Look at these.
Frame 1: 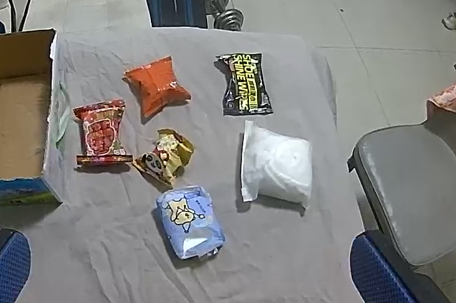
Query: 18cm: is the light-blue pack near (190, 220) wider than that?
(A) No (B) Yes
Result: (A) No
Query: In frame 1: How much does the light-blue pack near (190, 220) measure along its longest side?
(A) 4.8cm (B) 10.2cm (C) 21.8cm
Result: (B) 10.2cm
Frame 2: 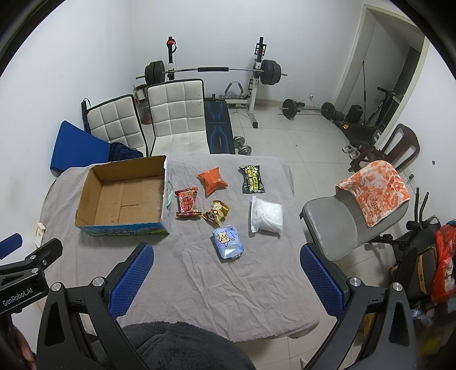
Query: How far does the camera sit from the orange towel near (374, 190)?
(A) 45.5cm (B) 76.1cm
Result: (B) 76.1cm
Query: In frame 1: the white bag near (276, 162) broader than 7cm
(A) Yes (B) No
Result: (A) Yes
